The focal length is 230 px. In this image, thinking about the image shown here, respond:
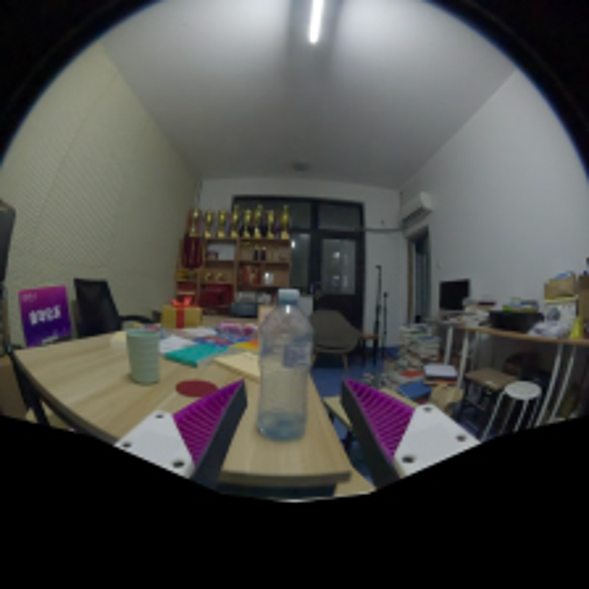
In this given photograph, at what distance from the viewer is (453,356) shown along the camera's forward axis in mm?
2157

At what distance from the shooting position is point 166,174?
249.8 centimetres

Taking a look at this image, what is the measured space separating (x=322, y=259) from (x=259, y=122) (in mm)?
2432

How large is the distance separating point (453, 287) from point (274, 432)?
2.816m

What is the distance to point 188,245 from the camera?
11.419 ft

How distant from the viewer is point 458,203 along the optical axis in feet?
6.907

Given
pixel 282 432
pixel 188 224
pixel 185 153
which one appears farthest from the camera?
pixel 188 224

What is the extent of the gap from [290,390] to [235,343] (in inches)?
25.17

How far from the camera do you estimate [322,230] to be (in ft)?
12.770

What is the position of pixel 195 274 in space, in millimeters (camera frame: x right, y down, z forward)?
(-1655, -305, 3548)

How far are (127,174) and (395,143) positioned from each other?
3.391 meters

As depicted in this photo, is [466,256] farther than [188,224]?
No

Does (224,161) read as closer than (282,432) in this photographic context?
No

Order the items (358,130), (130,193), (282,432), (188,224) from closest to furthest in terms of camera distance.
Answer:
(282,432)
(130,193)
(358,130)
(188,224)

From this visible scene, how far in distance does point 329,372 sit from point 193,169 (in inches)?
153.41

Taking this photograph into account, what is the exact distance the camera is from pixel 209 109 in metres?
1.845

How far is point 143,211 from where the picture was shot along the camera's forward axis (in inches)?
85.75

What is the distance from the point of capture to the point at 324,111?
202.8cm

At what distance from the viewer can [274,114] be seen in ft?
6.877

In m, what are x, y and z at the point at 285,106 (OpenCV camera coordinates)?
(-0.122, -2.128, 1.956)

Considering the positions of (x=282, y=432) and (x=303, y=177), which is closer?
(x=282, y=432)

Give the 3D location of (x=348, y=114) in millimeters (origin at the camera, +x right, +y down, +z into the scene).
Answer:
(619, -2112, 2032)

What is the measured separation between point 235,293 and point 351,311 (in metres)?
1.974
